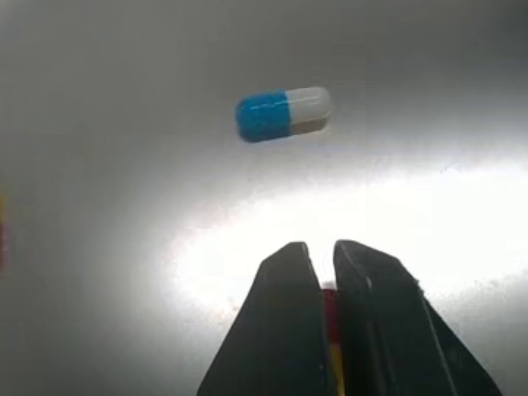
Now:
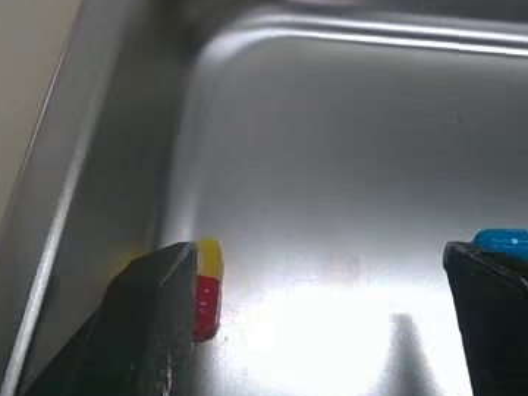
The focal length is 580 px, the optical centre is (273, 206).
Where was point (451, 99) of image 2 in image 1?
out of view
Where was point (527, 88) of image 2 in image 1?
out of view
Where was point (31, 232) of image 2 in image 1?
out of view
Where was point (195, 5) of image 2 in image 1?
out of view
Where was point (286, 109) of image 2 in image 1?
[40, 27]
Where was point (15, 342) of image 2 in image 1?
out of view
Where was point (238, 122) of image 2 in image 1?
out of view
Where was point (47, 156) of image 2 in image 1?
out of view
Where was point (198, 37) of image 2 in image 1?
out of view
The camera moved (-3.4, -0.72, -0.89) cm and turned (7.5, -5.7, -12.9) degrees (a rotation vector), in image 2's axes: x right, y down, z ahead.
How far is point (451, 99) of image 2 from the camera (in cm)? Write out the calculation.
Same point in image 1: out of view, so can't triangulate
Depth ≈ 14.7 cm
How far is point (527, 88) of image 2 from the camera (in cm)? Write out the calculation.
Same point in image 1: out of view, so can't triangulate
Depth ≈ 14.9 cm
